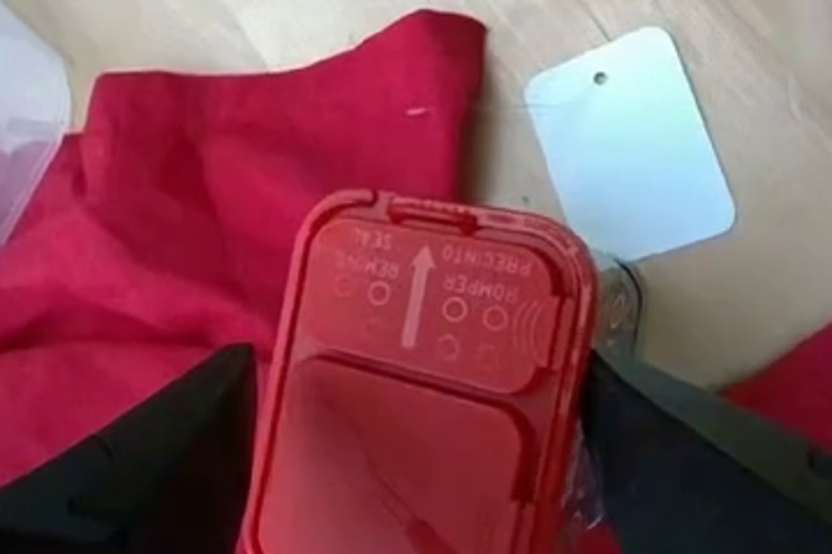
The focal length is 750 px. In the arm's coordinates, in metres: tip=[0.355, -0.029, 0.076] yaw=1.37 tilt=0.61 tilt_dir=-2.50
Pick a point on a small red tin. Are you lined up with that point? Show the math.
Small red tin: at (421, 416)
Where the gripper would land if it went straight down: (401, 382)
Gap right in the picture ≈ 0.004 m
Gap up in the picture ≈ -0.004 m
Picture right, in the arm's axes = (cos(yaw), sin(yaw)) = (cos(1.37), sin(1.37)) = (0.199, 0.980)
Picture up, in the arm's axes = (-sin(yaw), cos(yaw)) = (-0.980, 0.199)
Move = gap right * picture right + gap up * picture up = 0.004 * (0.199, 0.980) + (-0.004) * (-0.980, 0.199) = (0.005, 0.003) m
Goal = tip + move = (0.355, -0.029) + (0.005, 0.003) = (0.360, -0.026) m
Distance to move = sqrt(0.005^2 + 0.003^2) = 0.006 m
Lined up (within 0.02 m)? 0.006 < 0.02, so yes
